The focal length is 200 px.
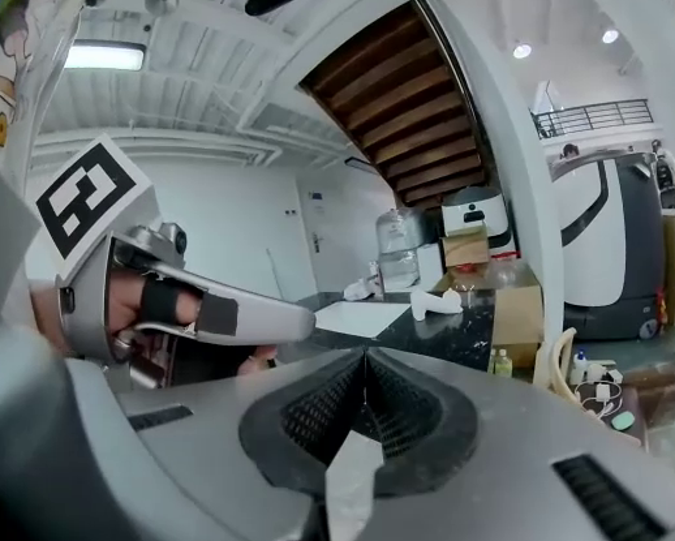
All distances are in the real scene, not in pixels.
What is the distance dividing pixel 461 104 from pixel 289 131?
2.041 metres

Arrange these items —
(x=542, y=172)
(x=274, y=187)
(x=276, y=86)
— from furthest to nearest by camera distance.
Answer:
(x=274, y=187) → (x=276, y=86) → (x=542, y=172)

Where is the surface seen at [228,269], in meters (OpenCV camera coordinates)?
(-1.369, 0.003, 2.370)

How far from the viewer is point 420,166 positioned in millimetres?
2112

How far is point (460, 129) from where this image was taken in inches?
58.89

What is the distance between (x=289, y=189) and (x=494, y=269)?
2990 millimetres

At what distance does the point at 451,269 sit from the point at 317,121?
2656 mm

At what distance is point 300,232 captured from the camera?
3.119m

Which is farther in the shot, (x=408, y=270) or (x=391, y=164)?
(x=391, y=164)

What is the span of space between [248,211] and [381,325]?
2.586 meters

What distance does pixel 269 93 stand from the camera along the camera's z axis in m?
1.486

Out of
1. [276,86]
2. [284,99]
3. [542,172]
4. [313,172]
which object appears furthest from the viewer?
[313,172]

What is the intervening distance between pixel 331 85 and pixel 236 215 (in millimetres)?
1948

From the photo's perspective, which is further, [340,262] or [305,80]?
[340,262]

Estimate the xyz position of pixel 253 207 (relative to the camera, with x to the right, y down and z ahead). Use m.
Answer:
(-1.203, -0.857, 2.626)

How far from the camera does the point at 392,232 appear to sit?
6.310 feet

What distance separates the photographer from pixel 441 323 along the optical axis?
504mm

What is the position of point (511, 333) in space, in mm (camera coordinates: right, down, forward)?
(785, 314, 688)

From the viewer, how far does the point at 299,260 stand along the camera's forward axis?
3.063 metres

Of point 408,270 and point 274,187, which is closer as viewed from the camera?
point 408,270

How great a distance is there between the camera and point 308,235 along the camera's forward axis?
3222 millimetres

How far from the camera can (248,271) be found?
252.7 centimetres

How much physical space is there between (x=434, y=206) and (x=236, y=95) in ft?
9.684
